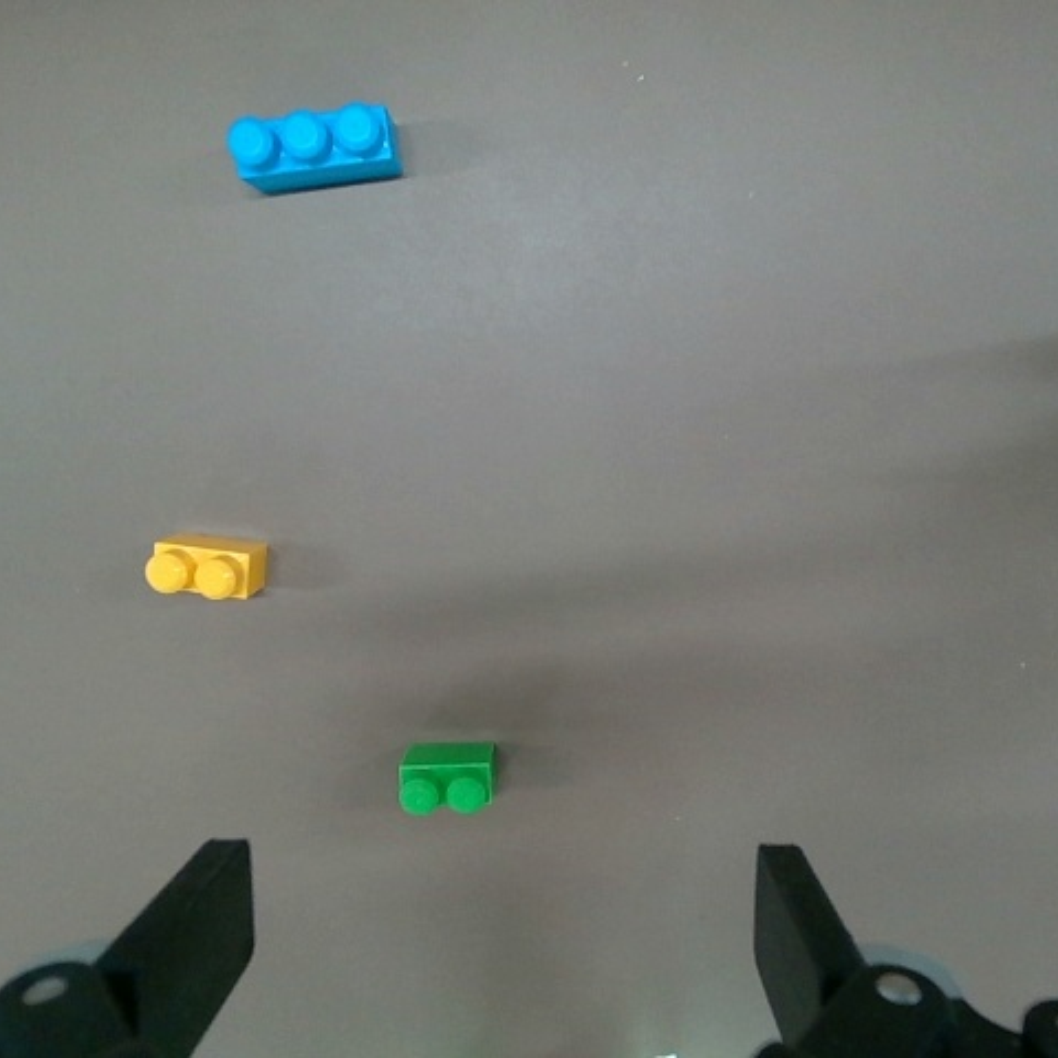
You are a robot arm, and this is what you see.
**If you use the yellow block at x=208, y=569 as a reference, is the green brick at x=450, y=779 on the left or the right in the photo?
(A) left (B) right**
B

**With fingers that open to 100 mm, is the green brick at x=450, y=779 too wide for the gripper to close around it?
(A) Yes (B) No**
B

**If the robot picked up the yellow block at x=208, y=569 and carried it over to the green brick at x=450, y=779, would it move up or down in the image?
(A) down (B) up**
A

